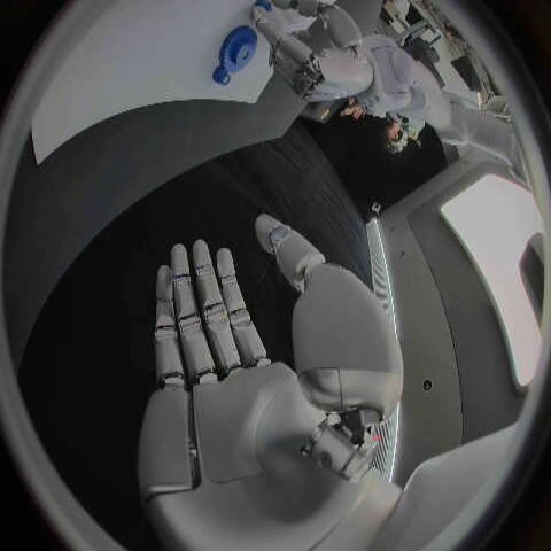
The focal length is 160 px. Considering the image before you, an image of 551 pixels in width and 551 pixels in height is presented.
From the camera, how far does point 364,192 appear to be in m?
2.210

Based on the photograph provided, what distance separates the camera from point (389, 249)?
1815mm

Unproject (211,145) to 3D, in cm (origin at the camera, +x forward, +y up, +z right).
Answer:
(29.1, 23.5, -14.0)

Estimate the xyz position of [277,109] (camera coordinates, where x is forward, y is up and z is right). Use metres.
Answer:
(0.393, 0.425, 0.013)

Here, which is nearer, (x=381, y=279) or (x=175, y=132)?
(x=175, y=132)

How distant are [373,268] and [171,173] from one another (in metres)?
2.354

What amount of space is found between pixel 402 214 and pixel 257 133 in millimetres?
2515

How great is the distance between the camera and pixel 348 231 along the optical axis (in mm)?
1716

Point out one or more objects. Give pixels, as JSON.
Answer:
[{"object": "gear", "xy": [234, 48]}]

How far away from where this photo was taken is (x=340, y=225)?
62.66 inches

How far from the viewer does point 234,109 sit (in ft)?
0.831

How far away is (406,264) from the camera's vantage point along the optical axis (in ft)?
4.786

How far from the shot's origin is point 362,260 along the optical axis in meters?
1.771

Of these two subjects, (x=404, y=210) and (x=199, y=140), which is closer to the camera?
(x=199, y=140)

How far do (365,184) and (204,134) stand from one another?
2743mm

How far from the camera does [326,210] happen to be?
1448 millimetres

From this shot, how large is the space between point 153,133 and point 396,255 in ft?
7.744

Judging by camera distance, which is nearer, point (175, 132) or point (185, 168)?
point (175, 132)
